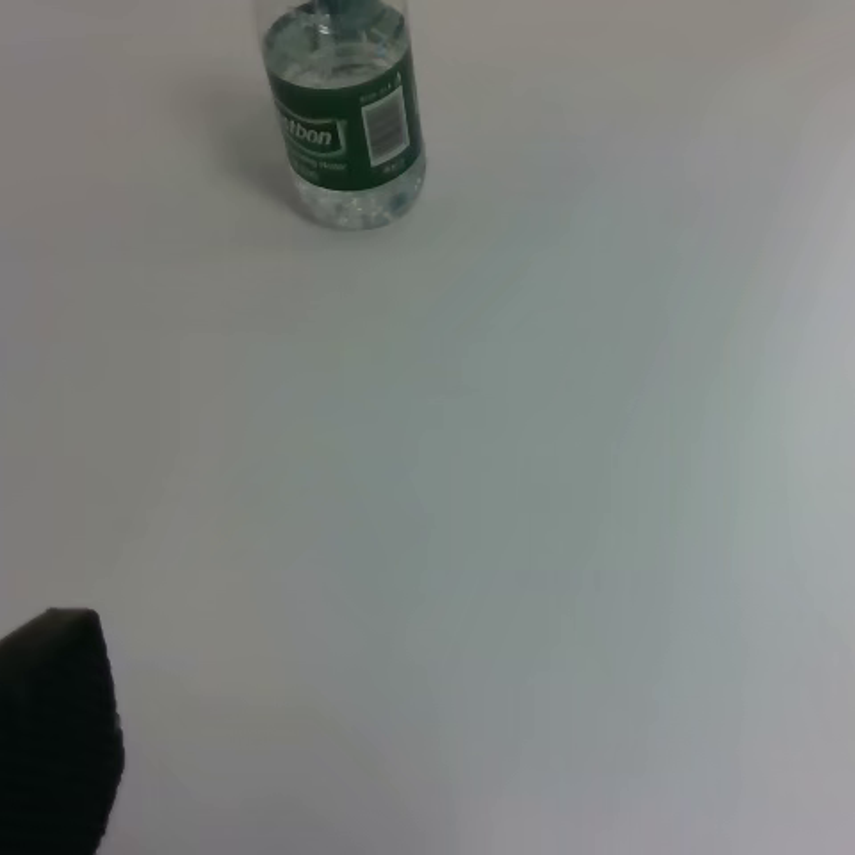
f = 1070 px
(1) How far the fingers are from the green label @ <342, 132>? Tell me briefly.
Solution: The green label @ <342, 132> sits 37.2 cm from the gripper's fingertips.
